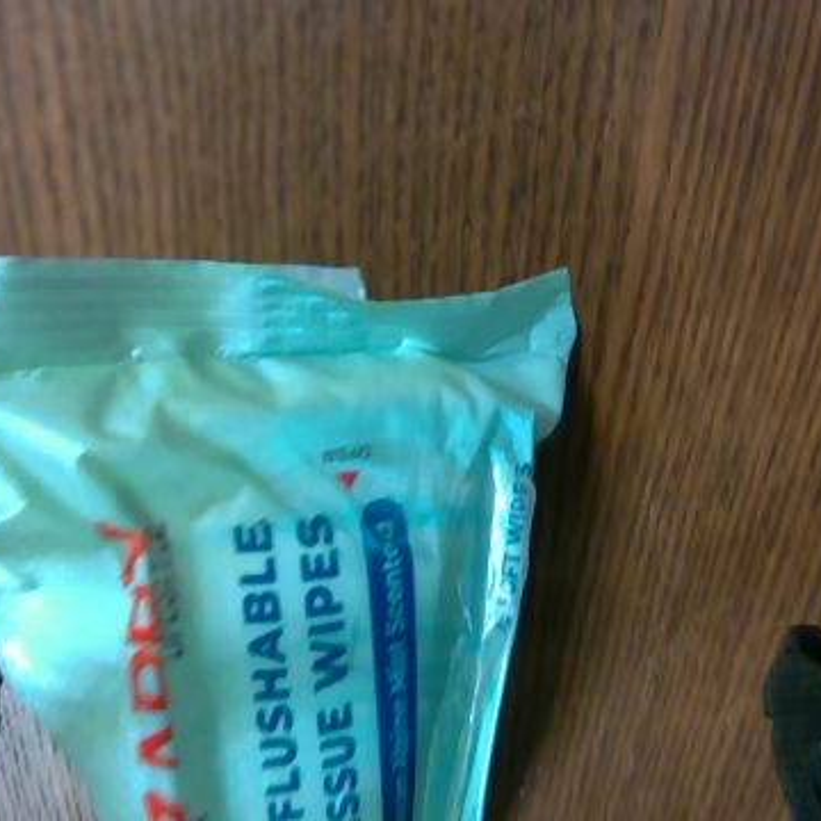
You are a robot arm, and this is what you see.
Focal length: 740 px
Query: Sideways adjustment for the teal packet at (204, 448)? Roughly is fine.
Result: Left 2 centimeters
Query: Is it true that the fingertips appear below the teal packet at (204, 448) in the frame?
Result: Yes
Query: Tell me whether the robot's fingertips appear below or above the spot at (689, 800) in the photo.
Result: Above
